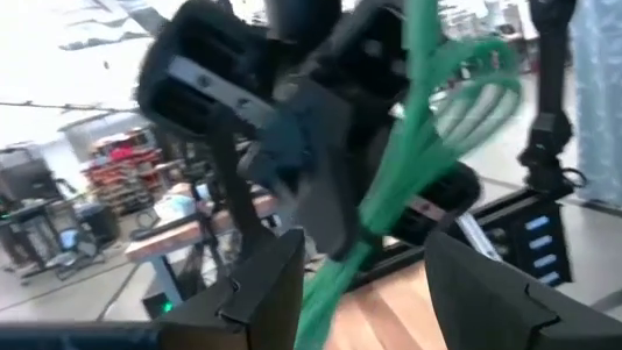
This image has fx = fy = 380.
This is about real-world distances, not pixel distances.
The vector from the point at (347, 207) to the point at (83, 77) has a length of 18.0 ft.
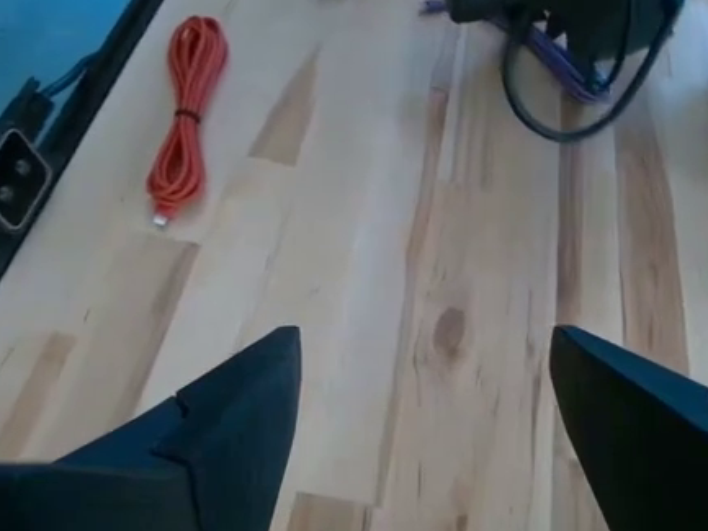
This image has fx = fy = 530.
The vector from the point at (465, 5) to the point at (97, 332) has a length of 1.0 ft.
